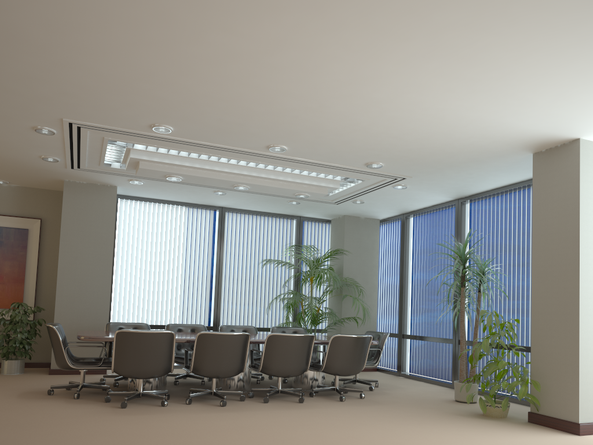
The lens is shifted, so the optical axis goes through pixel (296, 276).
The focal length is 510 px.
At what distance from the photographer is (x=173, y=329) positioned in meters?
7.86

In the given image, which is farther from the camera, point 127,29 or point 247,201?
point 247,201

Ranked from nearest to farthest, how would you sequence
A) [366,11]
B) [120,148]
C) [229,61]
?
[366,11]
[229,61]
[120,148]

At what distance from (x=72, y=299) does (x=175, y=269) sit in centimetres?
197

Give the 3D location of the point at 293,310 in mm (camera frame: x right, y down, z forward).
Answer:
(-62, 665, 9994)

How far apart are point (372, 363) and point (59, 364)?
423cm

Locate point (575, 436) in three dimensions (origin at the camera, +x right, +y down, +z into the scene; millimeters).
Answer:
(2762, 1582, 5059)

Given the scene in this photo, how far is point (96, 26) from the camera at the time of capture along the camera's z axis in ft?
11.6

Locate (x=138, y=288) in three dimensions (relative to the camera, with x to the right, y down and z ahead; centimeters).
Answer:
(-285, 22, 918)

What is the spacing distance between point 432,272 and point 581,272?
3.80 meters

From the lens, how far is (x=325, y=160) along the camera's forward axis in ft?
21.2

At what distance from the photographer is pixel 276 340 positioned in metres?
6.14

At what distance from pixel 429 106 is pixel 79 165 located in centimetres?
492

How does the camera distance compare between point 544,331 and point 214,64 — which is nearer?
point 214,64

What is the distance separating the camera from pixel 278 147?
19.5 ft

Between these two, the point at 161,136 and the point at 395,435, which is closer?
the point at 395,435

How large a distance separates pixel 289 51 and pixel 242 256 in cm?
640

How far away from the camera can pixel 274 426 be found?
498 centimetres

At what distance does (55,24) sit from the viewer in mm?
3545

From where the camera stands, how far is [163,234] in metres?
9.36

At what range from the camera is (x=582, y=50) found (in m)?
3.60

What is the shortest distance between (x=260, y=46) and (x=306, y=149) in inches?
92.8

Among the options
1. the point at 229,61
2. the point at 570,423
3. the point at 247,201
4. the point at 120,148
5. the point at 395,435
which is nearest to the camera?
the point at 229,61
